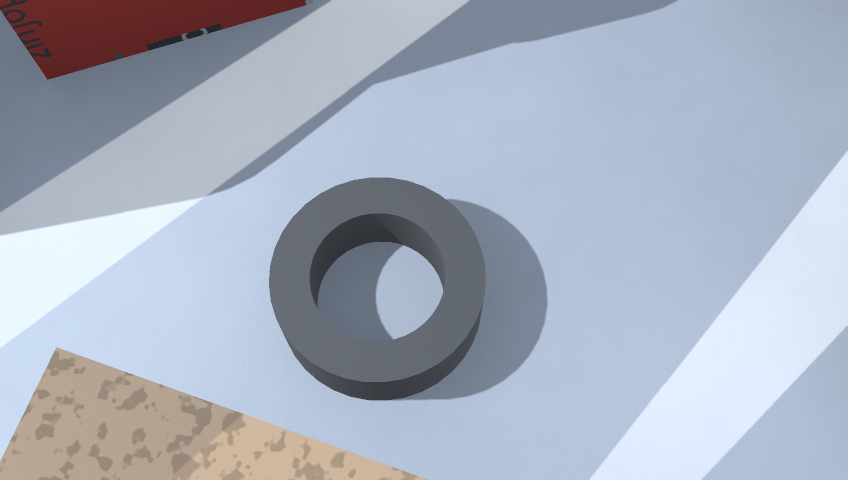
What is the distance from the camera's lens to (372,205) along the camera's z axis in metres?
0.25

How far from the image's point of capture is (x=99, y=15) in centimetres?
26.8

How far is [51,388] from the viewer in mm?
133

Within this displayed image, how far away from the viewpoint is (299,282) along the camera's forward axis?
0.802 ft

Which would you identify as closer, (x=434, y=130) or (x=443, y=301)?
(x=443, y=301)

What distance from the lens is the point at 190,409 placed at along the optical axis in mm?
132

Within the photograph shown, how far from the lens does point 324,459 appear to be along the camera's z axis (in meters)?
0.13

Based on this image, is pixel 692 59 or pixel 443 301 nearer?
pixel 443 301

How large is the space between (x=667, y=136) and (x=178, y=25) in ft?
0.44

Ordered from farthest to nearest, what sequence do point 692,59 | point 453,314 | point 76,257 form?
point 692,59, point 76,257, point 453,314

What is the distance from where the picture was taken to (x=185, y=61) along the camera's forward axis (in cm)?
28.8

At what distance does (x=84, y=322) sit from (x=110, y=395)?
0.14 m

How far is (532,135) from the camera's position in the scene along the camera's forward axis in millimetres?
279

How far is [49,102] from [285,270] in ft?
0.30

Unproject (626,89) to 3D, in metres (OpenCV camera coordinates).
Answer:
(0.055, -0.041, 0.284)

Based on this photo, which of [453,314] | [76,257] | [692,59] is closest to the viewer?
[453,314]

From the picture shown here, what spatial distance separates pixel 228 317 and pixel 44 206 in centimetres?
5.9

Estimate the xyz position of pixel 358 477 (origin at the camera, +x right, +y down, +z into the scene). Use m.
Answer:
(-0.008, 0.029, 0.129)

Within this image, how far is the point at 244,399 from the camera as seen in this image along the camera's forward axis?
25.4 cm

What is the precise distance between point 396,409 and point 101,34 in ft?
0.41

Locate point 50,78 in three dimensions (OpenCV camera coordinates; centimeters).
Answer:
(-10.2, -4.4, 28.5)

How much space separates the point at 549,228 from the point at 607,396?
0.05 metres
